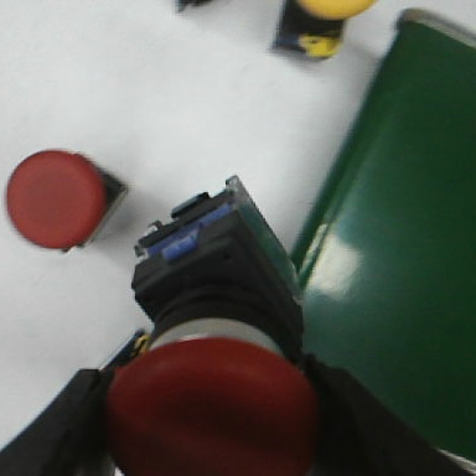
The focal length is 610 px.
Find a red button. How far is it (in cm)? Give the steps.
Location: (55, 186)
Edges: (6, 199), (105, 199)
Size in the image = 105 - 6 = 99 px
Actual size: about 3.8 cm
Depth = focal length * actual size / size in the image = 610 * 3.8 / 99 = 23.4 cm
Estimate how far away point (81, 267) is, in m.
0.316
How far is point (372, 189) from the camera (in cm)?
24.5
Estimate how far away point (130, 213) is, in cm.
31.4
